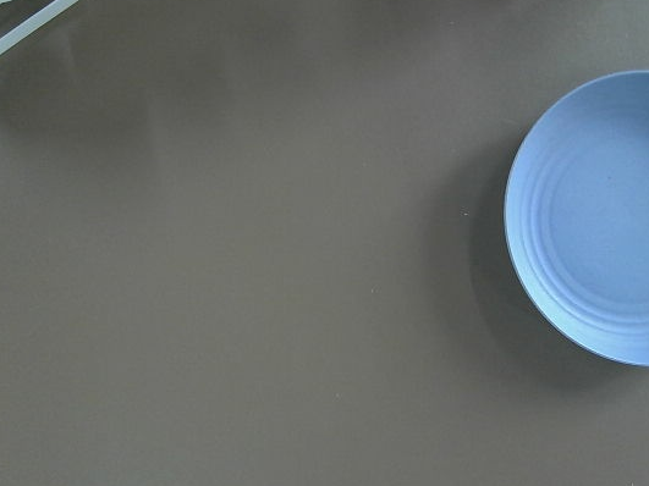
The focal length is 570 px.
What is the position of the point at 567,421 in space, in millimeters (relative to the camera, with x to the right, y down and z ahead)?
(190, 140, 437)

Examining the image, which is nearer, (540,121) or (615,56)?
(540,121)

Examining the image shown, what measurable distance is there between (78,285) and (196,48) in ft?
0.67

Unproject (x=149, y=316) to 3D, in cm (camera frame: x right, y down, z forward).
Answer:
(-13.4, 5.7, 44.0)

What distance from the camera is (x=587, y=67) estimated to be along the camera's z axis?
1.496 ft

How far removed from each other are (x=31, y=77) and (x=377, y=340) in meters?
0.34

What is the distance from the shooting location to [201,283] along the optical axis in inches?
17.36

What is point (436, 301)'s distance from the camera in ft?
1.45

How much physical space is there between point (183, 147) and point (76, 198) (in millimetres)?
91

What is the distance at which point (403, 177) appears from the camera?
447 millimetres

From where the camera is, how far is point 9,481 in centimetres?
43.2

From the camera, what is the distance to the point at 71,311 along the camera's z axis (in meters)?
0.44

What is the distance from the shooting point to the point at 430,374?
0.44 m

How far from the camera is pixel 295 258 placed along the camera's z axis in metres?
0.44

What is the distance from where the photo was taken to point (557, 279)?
17.28 inches

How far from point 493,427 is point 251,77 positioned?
333 millimetres

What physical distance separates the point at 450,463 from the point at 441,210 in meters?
0.20

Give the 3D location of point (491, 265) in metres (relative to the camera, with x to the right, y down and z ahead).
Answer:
(0.132, 0.018, 0.445)

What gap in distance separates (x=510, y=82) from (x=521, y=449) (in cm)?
29.1
